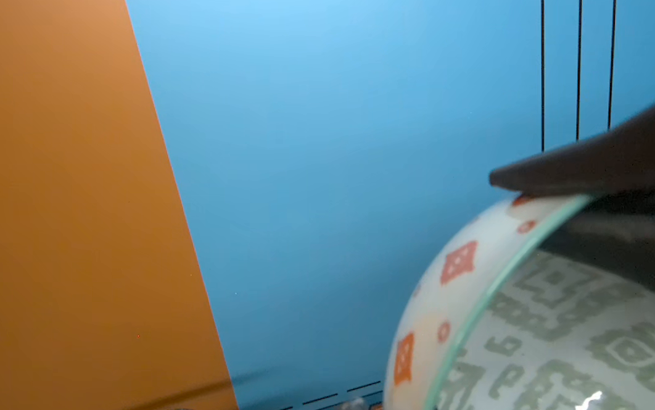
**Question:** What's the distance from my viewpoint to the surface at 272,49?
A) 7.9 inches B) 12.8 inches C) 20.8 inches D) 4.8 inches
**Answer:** B)

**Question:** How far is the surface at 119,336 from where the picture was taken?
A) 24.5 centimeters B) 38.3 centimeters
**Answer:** B)

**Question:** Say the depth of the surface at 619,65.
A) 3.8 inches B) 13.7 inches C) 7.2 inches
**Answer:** B)

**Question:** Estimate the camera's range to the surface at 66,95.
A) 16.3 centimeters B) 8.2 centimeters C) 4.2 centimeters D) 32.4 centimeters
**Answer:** D)

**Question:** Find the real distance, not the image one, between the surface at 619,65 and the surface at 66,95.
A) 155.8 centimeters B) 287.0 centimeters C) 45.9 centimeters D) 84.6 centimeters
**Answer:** C)

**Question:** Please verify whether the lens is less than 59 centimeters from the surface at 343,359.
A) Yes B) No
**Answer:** A)

